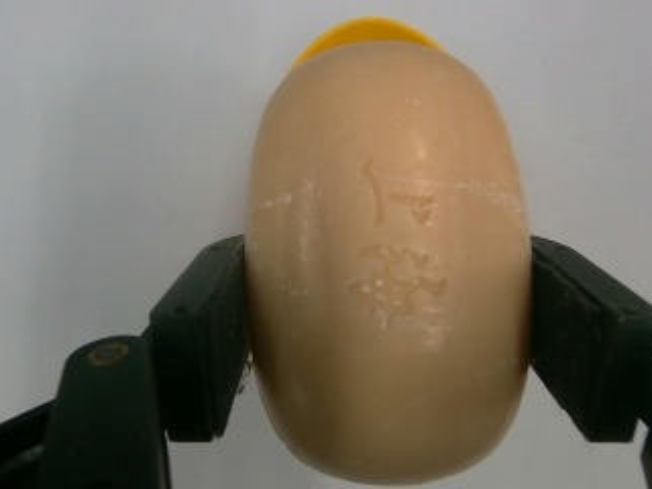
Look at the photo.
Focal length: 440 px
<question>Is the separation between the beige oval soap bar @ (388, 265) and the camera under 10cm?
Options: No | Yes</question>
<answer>Yes</answer>
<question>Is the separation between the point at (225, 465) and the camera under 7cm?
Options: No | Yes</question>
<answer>No</answer>
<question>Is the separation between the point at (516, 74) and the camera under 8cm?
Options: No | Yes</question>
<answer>No</answer>
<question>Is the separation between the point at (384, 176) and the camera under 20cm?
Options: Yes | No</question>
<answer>Yes</answer>
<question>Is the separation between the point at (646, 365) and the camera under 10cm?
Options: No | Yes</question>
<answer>Yes</answer>
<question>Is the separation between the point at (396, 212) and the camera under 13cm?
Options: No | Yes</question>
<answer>Yes</answer>
